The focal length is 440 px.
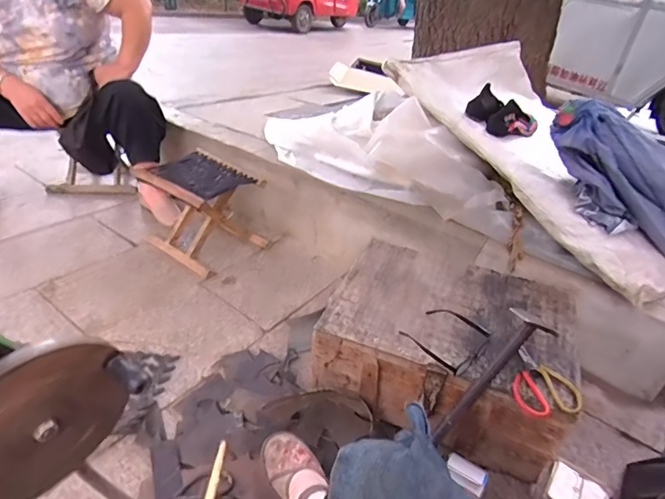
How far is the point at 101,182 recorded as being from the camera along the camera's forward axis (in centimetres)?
183.3

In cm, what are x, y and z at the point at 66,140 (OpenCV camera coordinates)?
(-84.5, -34.7, 147.5)

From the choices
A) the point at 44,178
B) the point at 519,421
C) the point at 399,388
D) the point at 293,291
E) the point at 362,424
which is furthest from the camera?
the point at 44,178

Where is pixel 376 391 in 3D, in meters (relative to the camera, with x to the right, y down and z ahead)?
(0.090, 0.290, 0.898)

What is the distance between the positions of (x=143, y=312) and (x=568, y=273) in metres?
1.107

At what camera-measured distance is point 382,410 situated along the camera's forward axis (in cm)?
95.3

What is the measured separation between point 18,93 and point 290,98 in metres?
1.209

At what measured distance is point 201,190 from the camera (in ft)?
4.690

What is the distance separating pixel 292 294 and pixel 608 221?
2.841ft

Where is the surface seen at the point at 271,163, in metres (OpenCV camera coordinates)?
(-0.203, -0.294, 1.521)

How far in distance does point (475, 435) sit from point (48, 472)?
0.709m

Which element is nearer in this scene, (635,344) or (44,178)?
(635,344)

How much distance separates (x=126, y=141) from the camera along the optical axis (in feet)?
4.864

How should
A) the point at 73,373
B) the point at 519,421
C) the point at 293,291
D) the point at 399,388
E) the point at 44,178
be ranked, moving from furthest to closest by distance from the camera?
the point at 44,178
the point at 293,291
the point at 399,388
the point at 519,421
the point at 73,373

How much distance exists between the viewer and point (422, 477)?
396 millimetres

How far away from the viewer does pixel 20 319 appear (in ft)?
3.907

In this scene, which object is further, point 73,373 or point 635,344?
point 635,344

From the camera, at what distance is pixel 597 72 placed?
234.6cm

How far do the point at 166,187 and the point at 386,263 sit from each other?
696mm

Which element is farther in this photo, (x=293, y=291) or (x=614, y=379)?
(x=293, y=291)

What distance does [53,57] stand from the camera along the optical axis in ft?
4.506

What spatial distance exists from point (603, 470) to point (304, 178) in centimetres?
111.5

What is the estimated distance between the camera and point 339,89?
2360 mm
